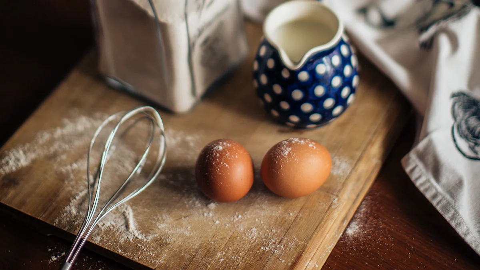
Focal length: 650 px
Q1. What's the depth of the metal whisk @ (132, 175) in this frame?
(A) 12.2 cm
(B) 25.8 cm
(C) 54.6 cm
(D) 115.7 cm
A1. C

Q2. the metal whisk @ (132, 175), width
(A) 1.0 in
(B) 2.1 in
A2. B

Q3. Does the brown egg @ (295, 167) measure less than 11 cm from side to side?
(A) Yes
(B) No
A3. A

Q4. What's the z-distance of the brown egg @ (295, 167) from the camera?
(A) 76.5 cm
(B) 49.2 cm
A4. B

